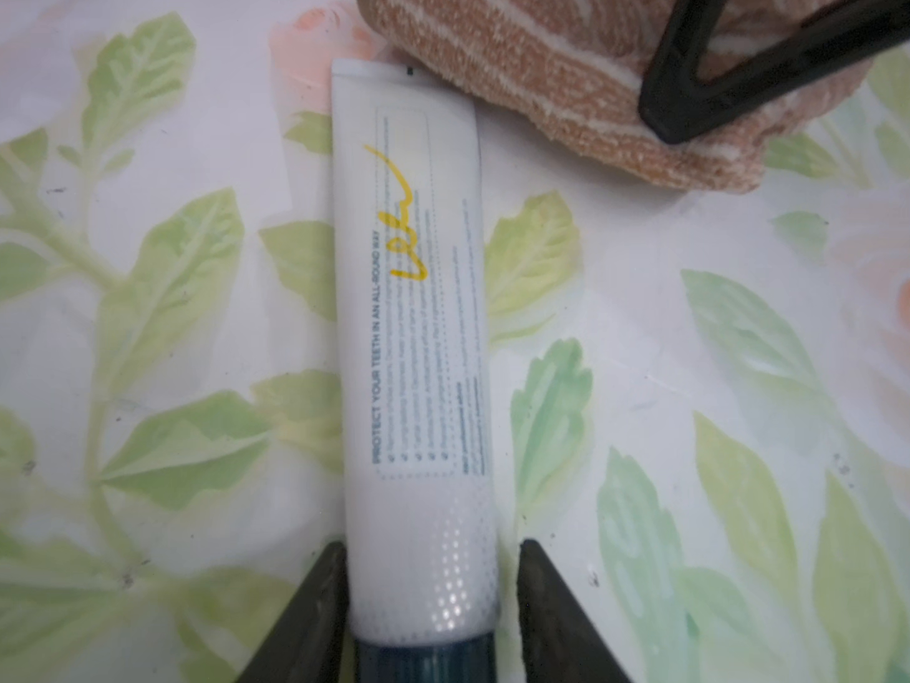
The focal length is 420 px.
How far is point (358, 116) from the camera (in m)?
0.122
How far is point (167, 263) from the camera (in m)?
0.112
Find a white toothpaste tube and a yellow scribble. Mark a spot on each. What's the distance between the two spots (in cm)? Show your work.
White toothpaste tube: at (411, 357), depth ≈ 9.6 cm
Yellow scribble: at (401, 223), depth ≈ 11.0 cm
Difference in the image plane ≈ 3.2 cm
Depth difference = 11.0 - 9.6 = 1.4 cm
Straight-line distance = √(difference in the image plane² + depth difference²) = √(3.2² + 1.4²) = 3.5 cm
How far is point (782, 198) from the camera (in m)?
0.150
